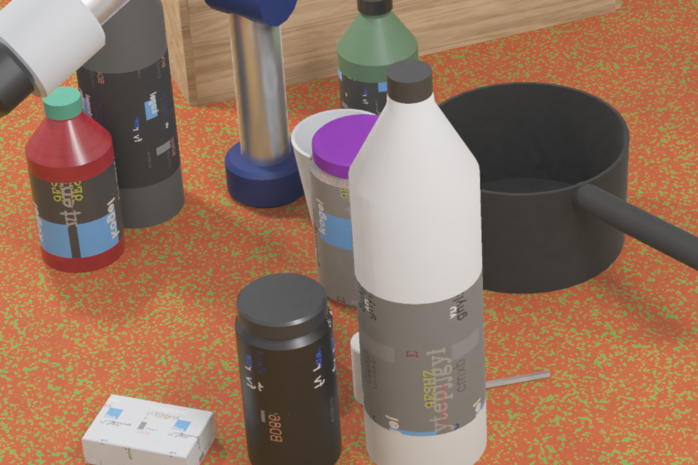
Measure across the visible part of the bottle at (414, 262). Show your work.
Actual size ~ 8.7 cm
Endpoints: (354, 264), (482, 261)
Apparent size = sqrt((482 - 354)**2 + (264 - 261)**2) = 128 px
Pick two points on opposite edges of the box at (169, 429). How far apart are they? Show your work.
Actual size ~ 9.2 cm
Endpoints: (88, 429), (215, 429)
Apparent size = 215 - 88 = 127 px
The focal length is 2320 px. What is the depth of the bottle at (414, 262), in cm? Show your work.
Depth = focal length * actual size / apparent size = 2320 * 8.7 / 128 = 157.7 cm
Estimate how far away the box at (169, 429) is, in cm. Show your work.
Depth = focal length * actual size / apparent size = 2320 * 9.2 / 127 = 168.1 cm
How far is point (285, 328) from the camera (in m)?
1.578
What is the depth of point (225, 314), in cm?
183.0
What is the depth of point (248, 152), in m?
1.940
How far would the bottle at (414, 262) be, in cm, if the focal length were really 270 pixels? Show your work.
Depth = focal length * actual size / apparent size = 270 * 8.7 / 128 = 18.4 cm
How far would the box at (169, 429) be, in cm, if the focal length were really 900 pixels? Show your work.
Depth = focal length * actual size / apparent size = 900 * 9.2 / 127 = 65.2 cm
